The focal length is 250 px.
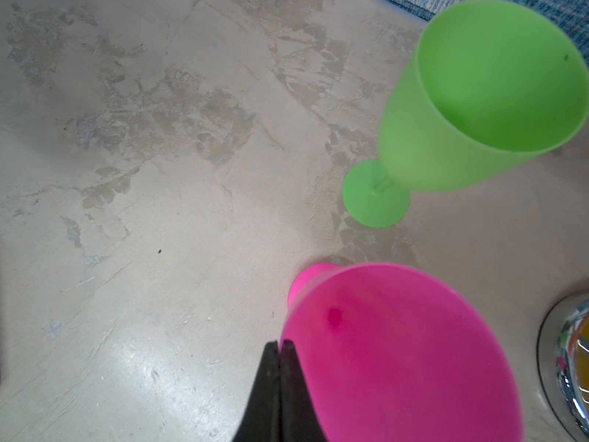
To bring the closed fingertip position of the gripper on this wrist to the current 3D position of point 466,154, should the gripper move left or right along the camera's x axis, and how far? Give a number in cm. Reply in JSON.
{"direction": "right", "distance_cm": 8.8}

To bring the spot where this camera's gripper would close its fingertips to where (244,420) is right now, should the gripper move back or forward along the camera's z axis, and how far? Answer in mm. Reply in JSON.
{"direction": "back", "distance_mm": 34}

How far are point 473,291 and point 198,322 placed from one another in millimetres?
288

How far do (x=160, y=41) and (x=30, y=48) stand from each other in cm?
17.9

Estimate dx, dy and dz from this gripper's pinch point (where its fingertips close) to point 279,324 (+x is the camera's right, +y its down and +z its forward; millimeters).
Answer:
(-10, 49, 160)

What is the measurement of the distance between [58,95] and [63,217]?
15.6 cm

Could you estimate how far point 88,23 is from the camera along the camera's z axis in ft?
1.061

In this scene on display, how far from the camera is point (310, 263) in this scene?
27.0cm

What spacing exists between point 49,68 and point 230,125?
261 mm

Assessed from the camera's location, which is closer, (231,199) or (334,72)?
(231,199)

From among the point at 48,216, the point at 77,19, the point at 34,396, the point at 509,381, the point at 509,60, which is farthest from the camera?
the point at 77,19

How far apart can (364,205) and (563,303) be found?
21.3cm

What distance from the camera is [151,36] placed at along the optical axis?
32.2cm

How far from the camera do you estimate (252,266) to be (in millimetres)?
266

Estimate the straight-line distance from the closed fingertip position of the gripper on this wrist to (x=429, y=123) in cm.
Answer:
12.2

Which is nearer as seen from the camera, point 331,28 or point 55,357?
point 55,357

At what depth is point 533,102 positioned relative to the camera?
14.7 cm

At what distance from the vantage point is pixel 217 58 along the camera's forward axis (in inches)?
12.53

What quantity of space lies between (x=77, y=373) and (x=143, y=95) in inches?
11.81

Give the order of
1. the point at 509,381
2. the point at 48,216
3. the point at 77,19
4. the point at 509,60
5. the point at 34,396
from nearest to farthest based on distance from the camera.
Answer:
1. the point at 509,381
2. the point at 509,60
3. the point at 34,396
4. the point at 48,216
5. the point at 77,19

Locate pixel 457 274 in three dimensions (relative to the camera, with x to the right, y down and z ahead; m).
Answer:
(0.171, 0.053, 0.275)

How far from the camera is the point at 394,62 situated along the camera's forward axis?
12.91 inches

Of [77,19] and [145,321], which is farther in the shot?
[77,19]

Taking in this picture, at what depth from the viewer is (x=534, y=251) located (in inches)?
11.19

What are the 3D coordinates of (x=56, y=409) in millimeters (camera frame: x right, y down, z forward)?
(-233, 171, 229)

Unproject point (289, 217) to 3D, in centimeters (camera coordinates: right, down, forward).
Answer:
(-0.7, -0.4, 27.9)

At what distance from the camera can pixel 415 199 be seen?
290 millimetres
